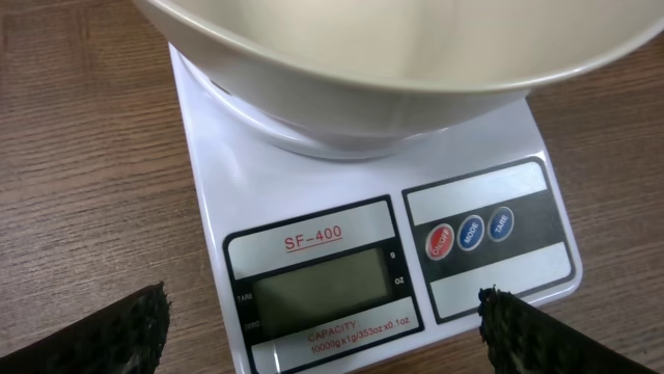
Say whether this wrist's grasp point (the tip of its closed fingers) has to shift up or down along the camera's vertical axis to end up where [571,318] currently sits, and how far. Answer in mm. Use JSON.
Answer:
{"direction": "down", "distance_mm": 28}

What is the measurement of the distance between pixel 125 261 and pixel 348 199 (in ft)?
0.320

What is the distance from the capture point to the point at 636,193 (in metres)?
0.178

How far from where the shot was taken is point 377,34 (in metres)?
0.138

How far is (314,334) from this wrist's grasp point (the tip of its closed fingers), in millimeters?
38

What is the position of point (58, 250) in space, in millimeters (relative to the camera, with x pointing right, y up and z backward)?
(-115, -26, -139)

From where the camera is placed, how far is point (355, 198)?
5.32 inches

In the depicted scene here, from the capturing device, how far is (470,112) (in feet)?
0.249

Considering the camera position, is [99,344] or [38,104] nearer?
[99,344]

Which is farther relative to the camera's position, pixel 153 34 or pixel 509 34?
pixel 153 34

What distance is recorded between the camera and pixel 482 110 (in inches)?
2.99

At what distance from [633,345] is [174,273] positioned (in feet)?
0.700

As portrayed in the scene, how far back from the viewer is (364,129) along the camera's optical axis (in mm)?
88

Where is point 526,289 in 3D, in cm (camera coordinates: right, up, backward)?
(8.2, -4.3, -14.0)

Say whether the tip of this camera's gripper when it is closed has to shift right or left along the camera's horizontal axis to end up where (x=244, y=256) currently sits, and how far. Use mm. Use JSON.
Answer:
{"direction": "left", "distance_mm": 32}

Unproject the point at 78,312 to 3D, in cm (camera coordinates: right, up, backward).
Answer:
(-10.3, -5.0, -13.5)

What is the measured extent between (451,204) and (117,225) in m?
0.143

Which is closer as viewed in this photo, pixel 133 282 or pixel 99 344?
pixel 99 344

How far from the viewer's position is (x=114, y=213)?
145mm

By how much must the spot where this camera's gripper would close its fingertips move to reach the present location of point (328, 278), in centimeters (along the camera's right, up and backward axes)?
(-0.1, -0.1, -3.5)

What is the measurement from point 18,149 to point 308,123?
14.4cm

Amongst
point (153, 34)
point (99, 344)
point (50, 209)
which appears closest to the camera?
point (99, 344)

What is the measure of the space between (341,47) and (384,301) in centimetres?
10.3

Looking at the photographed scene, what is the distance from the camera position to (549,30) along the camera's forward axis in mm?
104

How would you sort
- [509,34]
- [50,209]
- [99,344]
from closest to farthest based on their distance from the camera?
[99,344]
[509,34]
[50,209]

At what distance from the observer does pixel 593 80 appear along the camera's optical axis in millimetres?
192

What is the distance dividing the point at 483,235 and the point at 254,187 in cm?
9.6
